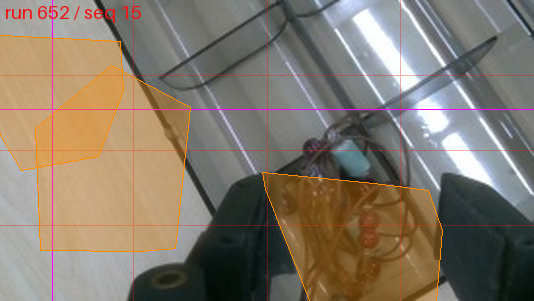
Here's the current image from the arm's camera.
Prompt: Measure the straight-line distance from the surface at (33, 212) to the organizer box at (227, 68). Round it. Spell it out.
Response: Twelve centimetres

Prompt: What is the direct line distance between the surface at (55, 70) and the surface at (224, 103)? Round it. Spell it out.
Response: Nine centimetres

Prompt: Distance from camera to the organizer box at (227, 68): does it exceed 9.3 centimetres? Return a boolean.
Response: True

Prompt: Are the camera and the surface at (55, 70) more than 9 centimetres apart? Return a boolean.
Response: True

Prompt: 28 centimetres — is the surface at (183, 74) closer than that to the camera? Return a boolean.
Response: True

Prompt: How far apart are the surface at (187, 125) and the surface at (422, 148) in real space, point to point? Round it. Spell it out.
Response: Eleven centimetres

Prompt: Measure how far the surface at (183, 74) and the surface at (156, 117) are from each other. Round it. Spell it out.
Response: Three centimetres

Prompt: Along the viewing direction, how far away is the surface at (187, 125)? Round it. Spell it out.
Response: Twenty centimetres

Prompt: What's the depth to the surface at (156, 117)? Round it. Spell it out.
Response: Twenty-one centimetres

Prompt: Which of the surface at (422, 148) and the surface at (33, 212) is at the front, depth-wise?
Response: The surface at (422, 148)

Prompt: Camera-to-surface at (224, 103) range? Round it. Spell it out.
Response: Twenty centimetres

